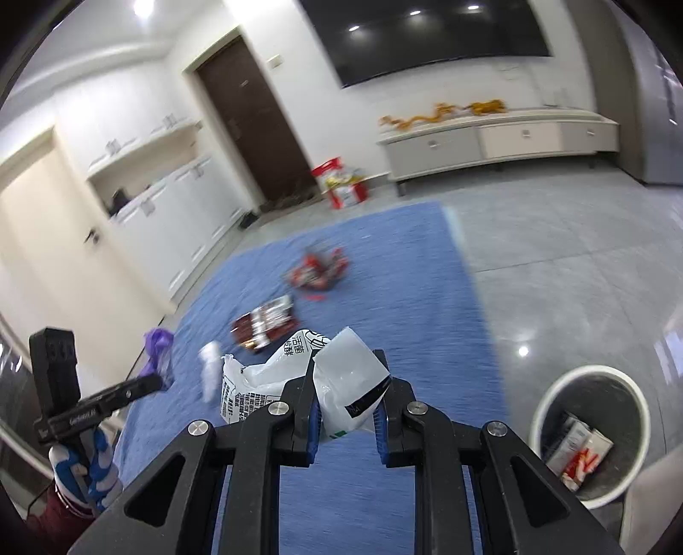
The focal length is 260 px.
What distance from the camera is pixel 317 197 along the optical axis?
231.7 cm

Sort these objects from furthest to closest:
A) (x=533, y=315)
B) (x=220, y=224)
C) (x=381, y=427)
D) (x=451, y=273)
1. (x=220, y=224)
2. (x=533, y=315)
3. (x=451, y=273)
4. (x=381, y=427)

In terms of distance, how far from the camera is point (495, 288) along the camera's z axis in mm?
824

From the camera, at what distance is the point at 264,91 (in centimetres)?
198.0

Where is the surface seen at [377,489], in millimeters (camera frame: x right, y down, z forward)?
(24, 157, 163)

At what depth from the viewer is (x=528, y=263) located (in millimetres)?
832

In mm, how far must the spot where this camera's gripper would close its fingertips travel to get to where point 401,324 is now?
161

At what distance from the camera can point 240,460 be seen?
0.054m

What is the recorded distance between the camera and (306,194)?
2363mm

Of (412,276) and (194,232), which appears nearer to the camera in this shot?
(412,276)

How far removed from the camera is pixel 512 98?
1.161 meters

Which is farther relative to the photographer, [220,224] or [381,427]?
[220,224]

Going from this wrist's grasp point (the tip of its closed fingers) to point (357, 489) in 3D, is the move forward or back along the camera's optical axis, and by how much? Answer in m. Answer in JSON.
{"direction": "forward", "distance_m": 0.039}

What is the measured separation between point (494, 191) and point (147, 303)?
8.644ft

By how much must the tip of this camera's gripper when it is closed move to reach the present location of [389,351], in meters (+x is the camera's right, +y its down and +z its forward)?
(0.043, 0.025, 0.131)

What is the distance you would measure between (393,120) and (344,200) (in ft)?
2.274

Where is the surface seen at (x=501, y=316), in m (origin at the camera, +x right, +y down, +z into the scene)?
(0.493, 0.082, 0.734)

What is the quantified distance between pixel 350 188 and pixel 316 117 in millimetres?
619

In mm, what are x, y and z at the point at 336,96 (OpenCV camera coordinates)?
(-70, -1357, 1474)

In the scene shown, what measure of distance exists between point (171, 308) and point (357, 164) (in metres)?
1.854

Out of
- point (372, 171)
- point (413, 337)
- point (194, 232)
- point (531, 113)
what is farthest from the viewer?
point (194, 232)

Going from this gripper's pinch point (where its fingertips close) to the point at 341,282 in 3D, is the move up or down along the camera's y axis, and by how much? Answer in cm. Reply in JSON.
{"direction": "up", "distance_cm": 4.8}

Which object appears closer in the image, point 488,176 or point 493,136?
point 493,136

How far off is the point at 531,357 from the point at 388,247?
0.557 metres

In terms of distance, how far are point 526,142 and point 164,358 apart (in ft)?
6.249

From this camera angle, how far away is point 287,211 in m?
2.415

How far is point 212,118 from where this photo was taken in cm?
210.7
